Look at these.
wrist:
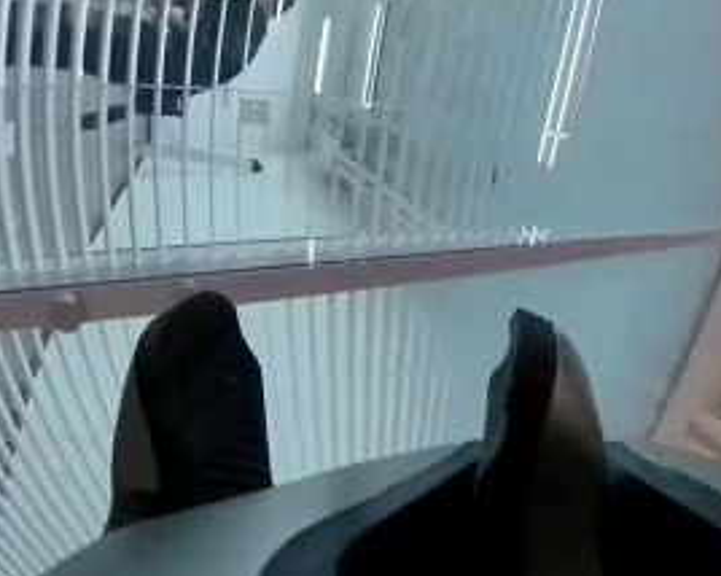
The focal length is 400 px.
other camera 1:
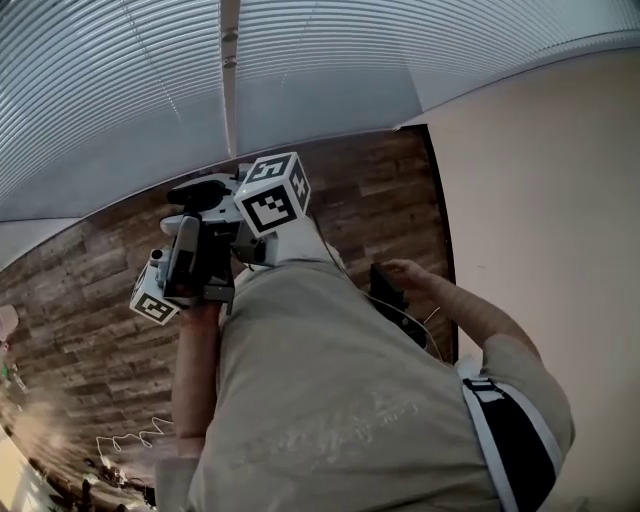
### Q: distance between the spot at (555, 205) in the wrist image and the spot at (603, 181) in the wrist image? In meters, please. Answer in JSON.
{"result_m": 0.103}

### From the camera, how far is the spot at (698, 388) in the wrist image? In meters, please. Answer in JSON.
{"result_m": 1.144}

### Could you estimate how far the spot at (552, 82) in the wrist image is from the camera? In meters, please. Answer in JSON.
{"result_m": 0.413}

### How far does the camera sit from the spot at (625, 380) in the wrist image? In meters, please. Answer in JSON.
{"result_m": 0.850}

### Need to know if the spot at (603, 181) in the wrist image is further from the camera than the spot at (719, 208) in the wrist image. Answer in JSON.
{"result": false}

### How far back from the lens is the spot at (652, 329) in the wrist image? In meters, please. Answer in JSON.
{"result_m": 0.794}

